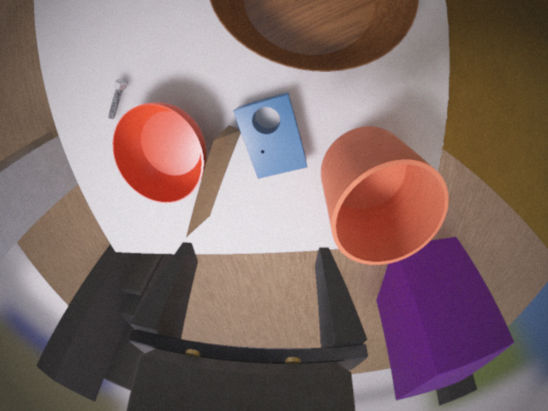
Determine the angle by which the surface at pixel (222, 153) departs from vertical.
around 16°
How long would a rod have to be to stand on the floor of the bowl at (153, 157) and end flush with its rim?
around 3.7 cm
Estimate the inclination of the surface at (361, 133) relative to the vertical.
around 0°
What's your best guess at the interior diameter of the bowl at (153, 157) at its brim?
around 10.9 cm
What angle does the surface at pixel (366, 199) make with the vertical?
around 90°
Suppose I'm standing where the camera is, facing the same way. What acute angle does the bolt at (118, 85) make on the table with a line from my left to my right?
around 57°
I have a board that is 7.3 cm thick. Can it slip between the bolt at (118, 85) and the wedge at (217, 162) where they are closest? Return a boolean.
true
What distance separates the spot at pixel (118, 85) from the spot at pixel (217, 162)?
around 15.0 cm
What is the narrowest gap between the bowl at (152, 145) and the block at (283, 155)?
around 3.6 cm
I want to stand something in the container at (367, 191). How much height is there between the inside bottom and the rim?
around 9.0 cm
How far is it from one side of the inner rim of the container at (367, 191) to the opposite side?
around 10.3 cm
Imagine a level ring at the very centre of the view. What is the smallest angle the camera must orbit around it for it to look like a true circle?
around 34°
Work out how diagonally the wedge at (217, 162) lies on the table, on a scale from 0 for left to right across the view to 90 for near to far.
around 66°
